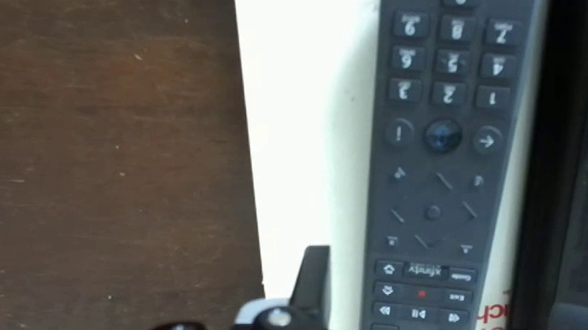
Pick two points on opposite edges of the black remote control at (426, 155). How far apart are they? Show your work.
True size ≈ 4.3 cm
Opposite edges: (371, 151), (507, 162)
Apparent size = √((507 - 371)² + (162 - 151)²) = 136 px
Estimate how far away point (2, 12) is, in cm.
16.6
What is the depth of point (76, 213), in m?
0.194
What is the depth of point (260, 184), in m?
0.197
